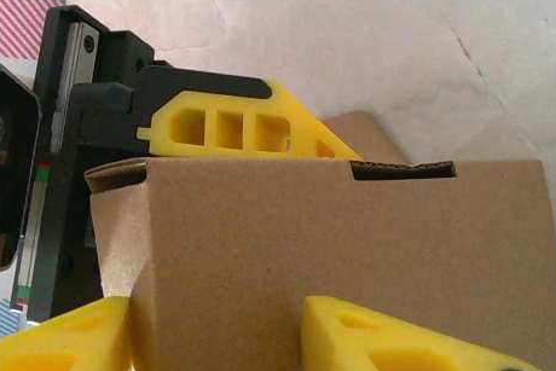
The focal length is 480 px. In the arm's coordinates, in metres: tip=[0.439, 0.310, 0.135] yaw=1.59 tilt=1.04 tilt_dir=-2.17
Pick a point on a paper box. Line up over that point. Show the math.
Paper box: at (352, 253)
Spot straight below the gripper: (506, 254)
Error right in the picture ≈ 0.010 m (measured in the arm's xy plane; from this camera angle, the point appears left of the landing spot)
Error up in the picture ≈ 0.012 m
Picture right, in the arm's axes = (cos(yaw), sin(yaw)) = (cos(1.59), sin(1.59)) = (-0.019, 1.000)
Picture up, in the arm's axes = (-sin(yaw), cos(yaw)) = (-1.000, -0.019)
Move = error right × picture right + error up × picture up = 0.010 × (-0.019, 1.000) + 0.012 × (-1.000, -0.019) = (-0.012, 0.010) m
Goal = tip + move = (0.439, 0.310) + (-0.012, 0.010) = (0.427, 0.320) m
Length of the move = √((-0.012)² + 0.010²) = 0.016 m
Lined up to begin with (within 0.02 m)? 0.016 < 0.02, so yes
